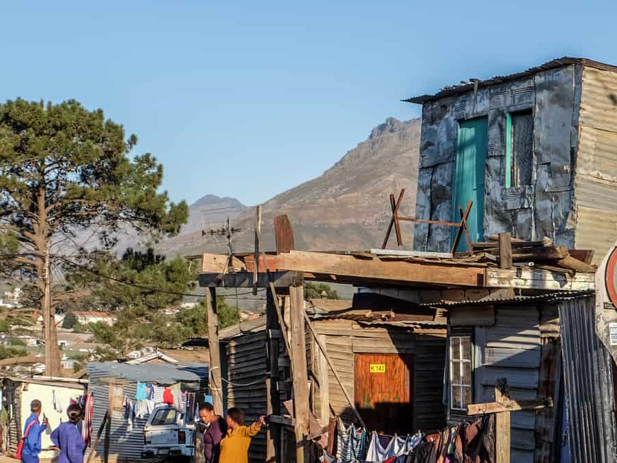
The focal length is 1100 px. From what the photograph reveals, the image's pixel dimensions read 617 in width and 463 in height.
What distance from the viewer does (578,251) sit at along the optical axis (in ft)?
53.3

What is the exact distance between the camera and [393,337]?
18971mm

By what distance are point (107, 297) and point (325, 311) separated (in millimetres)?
30933

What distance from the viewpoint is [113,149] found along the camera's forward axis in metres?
47.6

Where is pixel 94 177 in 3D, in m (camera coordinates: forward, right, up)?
(47.87, -9.29, 2.35)

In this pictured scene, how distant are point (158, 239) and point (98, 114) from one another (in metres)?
5.91

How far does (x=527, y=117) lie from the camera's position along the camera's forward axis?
2079 cm

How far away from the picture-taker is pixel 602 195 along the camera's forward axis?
20.0m

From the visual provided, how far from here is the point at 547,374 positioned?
42.8ft

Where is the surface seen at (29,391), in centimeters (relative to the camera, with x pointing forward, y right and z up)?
(4101, -1049, -603)

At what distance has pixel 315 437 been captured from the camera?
1362cm

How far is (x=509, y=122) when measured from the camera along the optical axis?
21.1m

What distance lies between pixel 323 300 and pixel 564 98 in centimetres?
583

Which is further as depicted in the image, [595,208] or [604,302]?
[595,208]

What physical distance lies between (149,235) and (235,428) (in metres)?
33.1

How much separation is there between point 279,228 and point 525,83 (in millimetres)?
8757

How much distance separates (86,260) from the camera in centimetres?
4778

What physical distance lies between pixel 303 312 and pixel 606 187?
27.4 feet

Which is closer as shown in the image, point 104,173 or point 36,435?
point 36,435

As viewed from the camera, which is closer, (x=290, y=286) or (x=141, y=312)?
(x=290, y=286)

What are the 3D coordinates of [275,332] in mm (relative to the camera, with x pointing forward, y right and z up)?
(15985, -476, -1466)

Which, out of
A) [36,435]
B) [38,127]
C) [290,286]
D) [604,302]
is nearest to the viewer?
[604,302]

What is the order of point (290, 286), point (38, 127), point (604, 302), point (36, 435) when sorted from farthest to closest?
point (38, 127)
point (36, 435)
point (290, 286)
point (604, 302)
